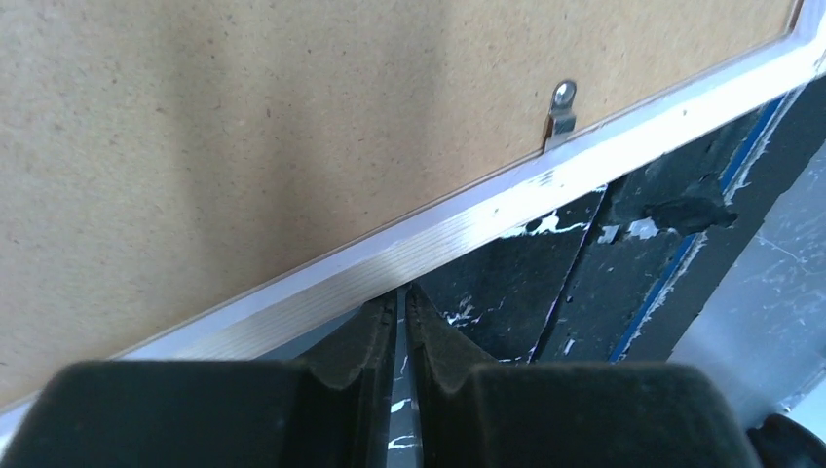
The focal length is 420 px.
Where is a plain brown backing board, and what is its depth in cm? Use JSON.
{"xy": [231, 131], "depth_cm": 9.4}
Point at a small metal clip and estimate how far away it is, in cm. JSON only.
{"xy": [560, 114], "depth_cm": 12.8}
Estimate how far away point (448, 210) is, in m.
0.130
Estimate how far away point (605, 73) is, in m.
0.124
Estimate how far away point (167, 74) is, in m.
0.083
